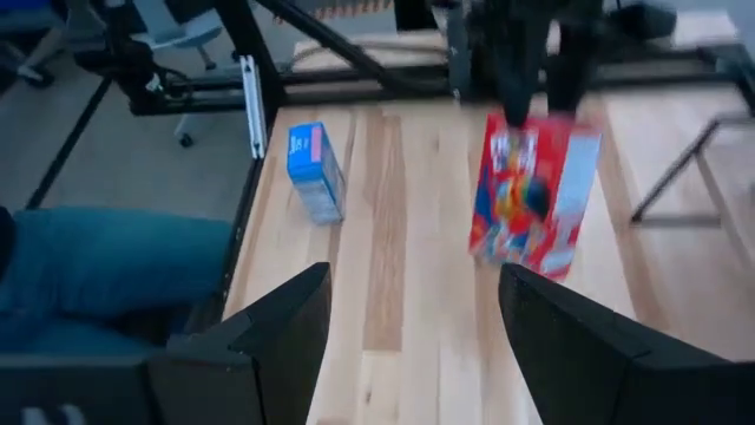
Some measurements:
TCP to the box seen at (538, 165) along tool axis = 174mm.
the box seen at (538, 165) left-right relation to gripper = Right.
